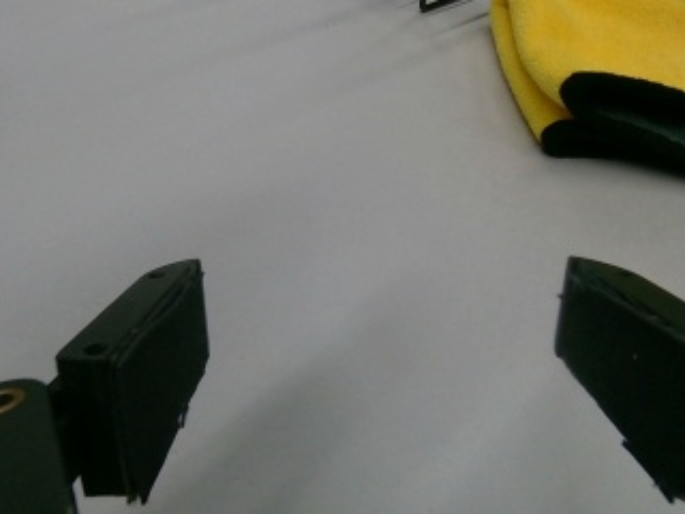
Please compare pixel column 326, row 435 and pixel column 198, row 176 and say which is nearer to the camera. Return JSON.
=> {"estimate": "pixel column 326, row 435"}
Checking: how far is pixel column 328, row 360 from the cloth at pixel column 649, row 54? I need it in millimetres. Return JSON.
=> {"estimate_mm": 267}
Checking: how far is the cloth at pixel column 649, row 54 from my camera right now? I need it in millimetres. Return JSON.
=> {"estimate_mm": 271}
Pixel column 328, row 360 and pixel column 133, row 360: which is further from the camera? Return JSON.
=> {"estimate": "pixel column 328, row 360"}
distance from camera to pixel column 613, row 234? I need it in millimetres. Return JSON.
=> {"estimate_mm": 198}
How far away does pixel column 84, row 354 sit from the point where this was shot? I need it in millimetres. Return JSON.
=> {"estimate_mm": 63}
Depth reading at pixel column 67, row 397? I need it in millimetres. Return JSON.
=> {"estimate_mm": 63}
